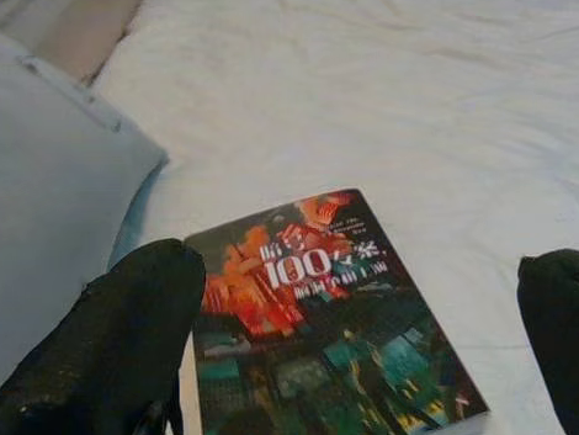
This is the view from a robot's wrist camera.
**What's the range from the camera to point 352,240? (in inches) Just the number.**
14.4

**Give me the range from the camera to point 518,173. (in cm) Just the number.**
42.8

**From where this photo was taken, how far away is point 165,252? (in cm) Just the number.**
9.5

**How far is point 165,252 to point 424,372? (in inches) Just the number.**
8.7

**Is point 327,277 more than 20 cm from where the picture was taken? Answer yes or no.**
yes

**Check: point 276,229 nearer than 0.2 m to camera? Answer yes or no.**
no

